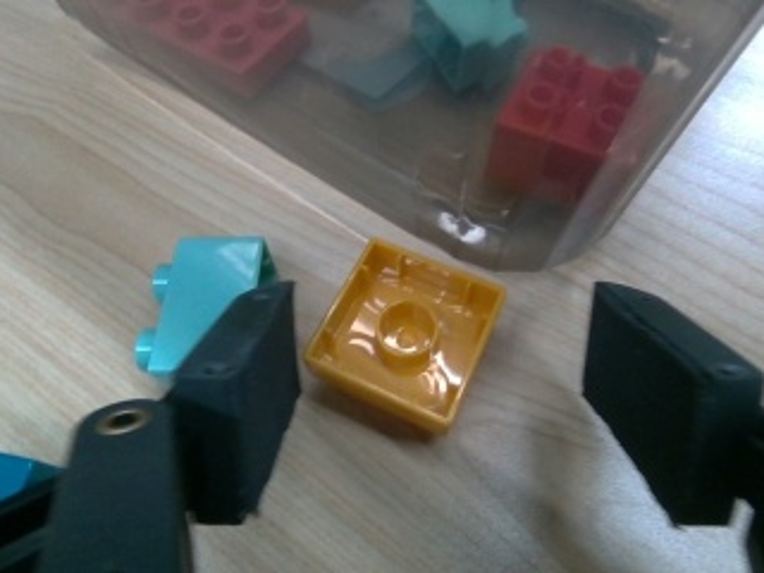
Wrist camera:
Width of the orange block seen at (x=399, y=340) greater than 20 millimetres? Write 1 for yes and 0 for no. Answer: 1
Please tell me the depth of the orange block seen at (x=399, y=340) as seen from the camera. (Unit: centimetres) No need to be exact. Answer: Roughly 11 centimetres.
